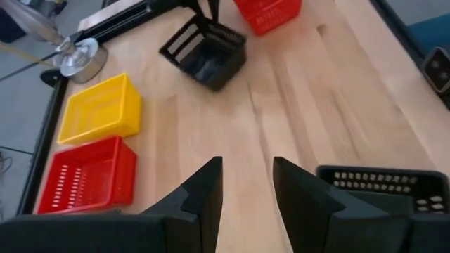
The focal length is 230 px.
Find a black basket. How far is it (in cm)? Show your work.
Pixel: (204, 49)
Opposite edges: (189, 75), (223, 25)
Apparent span = sqrt((223 - 189)**2 + (75 - 25)**2) = 60 px
Real span ~ 11.1 cm
Depth = focal length * real span / apparent span = 230 * 11.1 / 60 = 42.5 cm
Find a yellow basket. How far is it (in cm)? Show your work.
Pixel: (102, 113)
Opposite edges: (64, 114), (140, 102)
Apparent span = sqrt((140 - 64)**2 + (114 - 102)**2) = 77 px
Real span ~ 15.4 cm
Depth = focal length * real span / apparent span = 230 * 15.4 / 77 = 46.0 cm
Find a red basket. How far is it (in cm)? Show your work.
Pixel: (89, 185)
Opposite edges: (48, 179), (135, 170)
Apparent span = sqrt((135 - 48)**2 + (179 - 170)**2) = 87 px
Real span ~ 15.3 cm
Depth = focal length * real span / apparent span = 230 * 15.3 / 87 = 40.4 cm
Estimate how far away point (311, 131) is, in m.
0.319
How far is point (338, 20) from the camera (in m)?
0.382
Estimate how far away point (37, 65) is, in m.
2.764
